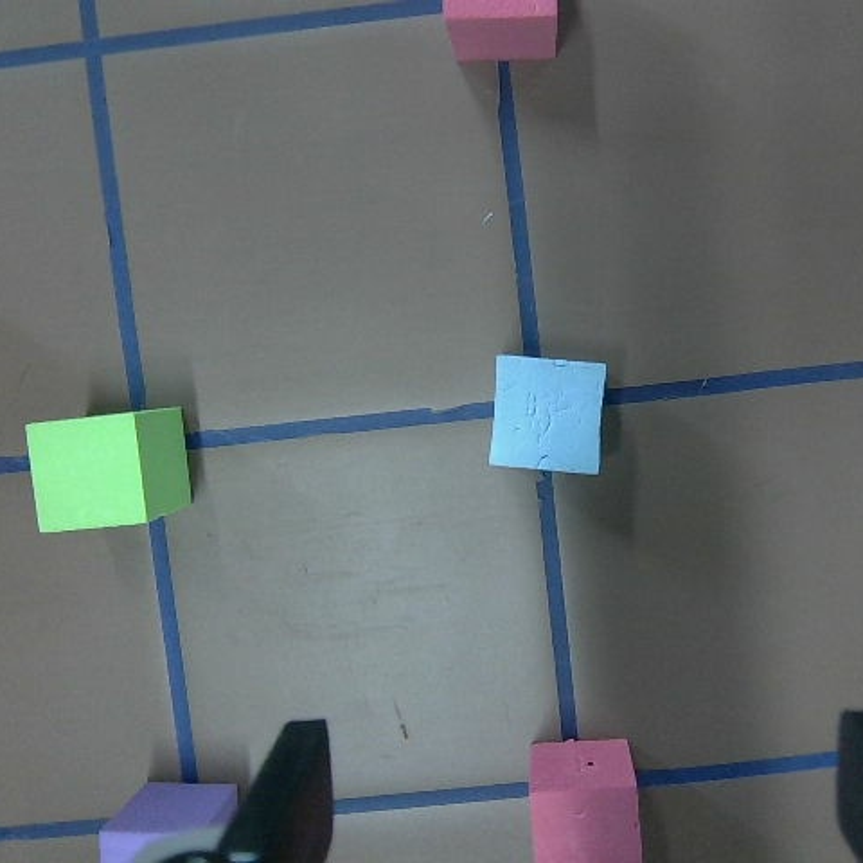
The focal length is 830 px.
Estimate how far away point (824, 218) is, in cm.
48.4
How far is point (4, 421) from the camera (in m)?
0.50
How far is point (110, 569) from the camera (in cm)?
50.9
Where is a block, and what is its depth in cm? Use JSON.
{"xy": [106, 471], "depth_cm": 44.9}
